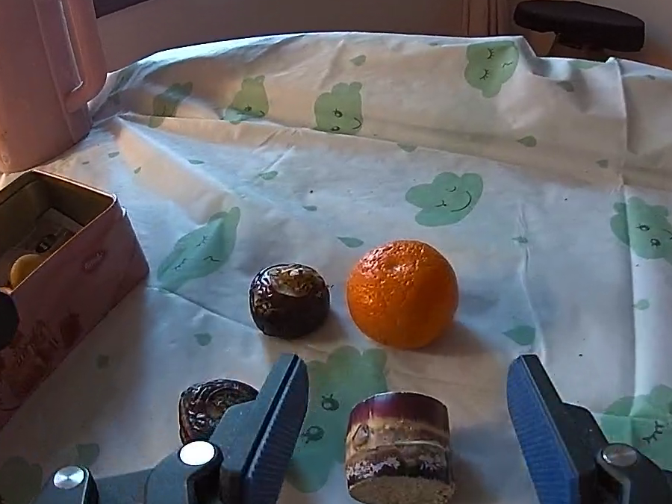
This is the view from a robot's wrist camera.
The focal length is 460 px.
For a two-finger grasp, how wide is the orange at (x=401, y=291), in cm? About 4.5 cm.
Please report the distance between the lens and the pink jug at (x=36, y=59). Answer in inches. About 12.9 in.
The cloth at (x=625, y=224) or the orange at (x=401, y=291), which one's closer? The orange.
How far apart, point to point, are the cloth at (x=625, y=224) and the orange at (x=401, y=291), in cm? About 15.3 cm.
